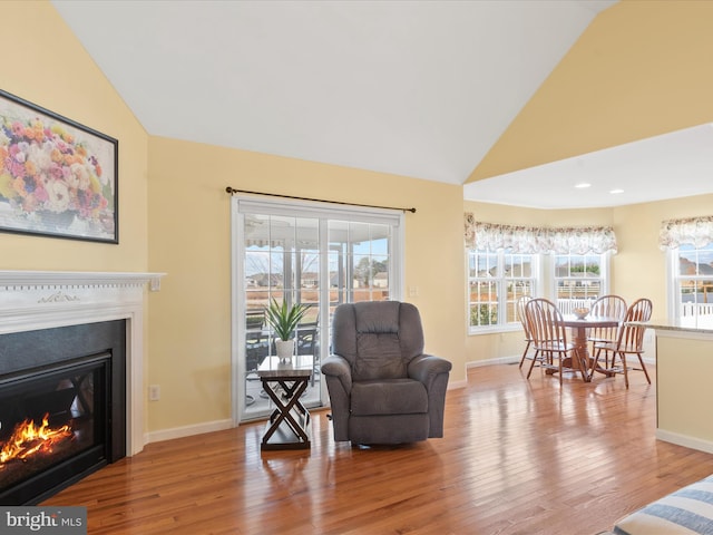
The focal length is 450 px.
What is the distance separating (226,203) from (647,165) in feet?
13.2

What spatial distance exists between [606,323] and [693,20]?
10.4 feet

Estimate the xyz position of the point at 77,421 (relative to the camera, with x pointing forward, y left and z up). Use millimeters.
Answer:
(2836, 1756, -971)

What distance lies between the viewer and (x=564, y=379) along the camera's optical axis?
17.8ft

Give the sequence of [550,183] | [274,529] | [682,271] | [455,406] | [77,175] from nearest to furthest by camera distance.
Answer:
[274,529] → [77,175] → [455,406] → [550,183] → [682,271]

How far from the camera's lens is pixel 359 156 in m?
4.33

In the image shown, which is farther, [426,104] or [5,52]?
[426,104]

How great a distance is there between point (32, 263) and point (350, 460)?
223 cm

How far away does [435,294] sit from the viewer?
16.3 ft

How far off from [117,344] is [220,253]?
103cm

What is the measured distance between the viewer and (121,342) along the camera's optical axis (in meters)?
3.14

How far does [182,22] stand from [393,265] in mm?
2842

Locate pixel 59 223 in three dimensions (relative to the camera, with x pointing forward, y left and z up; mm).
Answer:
(2633, 1735, 257)

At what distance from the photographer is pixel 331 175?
4.29 metres

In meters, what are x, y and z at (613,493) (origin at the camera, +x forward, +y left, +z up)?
(2.51, -1.43, -1.26)

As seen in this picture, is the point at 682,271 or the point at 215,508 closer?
the point at 215,508

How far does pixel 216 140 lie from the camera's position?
3.64m

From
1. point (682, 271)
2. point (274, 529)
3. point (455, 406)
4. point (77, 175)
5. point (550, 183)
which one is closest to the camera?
point (274, 529)

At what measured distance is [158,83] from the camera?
10.3 feet

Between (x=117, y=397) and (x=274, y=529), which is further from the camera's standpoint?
(x=117, y=397)

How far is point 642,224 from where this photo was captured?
6.58 metres

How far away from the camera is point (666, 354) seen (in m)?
3.38

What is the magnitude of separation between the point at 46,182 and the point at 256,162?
1652 mm
